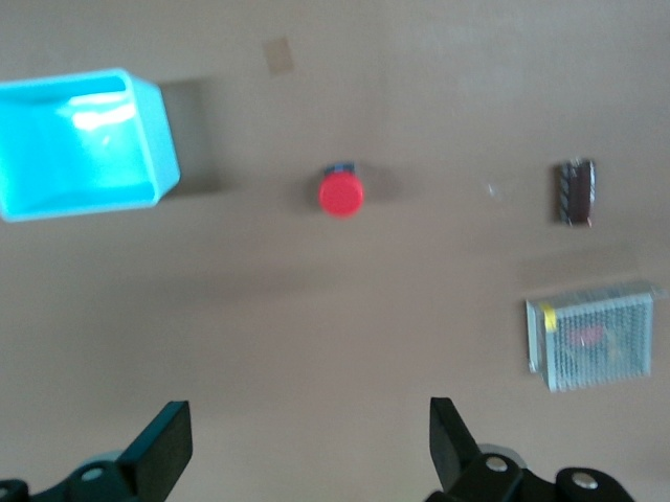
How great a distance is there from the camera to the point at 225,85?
1.261 ft

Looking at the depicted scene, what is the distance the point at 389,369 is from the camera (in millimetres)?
489

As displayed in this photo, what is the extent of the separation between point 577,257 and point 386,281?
20.8 centimetres

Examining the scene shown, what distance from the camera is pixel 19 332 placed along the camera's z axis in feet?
1.569

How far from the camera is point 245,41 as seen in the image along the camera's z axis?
1.217 ft

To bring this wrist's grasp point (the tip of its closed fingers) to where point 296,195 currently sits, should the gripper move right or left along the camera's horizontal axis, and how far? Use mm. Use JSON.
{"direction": "left", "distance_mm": 32}

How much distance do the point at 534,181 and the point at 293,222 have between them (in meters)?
0.251

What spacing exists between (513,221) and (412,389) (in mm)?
233

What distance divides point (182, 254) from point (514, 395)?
0.431 meters

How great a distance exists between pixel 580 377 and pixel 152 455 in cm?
46.9

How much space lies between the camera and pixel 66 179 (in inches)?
16.34

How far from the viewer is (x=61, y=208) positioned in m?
0.363

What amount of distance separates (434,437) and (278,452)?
455mm

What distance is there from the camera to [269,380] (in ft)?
1.629

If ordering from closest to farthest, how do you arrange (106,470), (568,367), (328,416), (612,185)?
1. (106,470)
2. (612,185)
3. (568,367)
4. (328,416)

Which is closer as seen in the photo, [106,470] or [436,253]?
[106,470]

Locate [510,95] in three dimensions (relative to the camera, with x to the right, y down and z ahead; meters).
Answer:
(0.164, -0.152, 0.383)

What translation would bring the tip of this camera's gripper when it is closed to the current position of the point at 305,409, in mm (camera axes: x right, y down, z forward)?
(-31, 132, 346)

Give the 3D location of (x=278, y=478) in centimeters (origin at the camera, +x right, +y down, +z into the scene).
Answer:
(-8.1, 30.5, 55.1)

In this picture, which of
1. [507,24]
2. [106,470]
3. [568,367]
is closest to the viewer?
[106,470]

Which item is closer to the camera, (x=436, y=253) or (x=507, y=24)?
(x=507, y=24)

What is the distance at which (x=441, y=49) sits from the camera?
0.371 m

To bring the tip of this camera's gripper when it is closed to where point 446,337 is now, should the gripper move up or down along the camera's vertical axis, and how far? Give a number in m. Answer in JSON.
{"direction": "down", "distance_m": 0.033}

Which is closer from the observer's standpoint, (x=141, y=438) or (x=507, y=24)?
(x=141, y=438)

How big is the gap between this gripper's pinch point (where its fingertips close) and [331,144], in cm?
29.3

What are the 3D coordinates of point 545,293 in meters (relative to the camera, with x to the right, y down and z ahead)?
(0.233, 0.042, 0.452)

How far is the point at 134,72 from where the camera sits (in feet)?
1.251
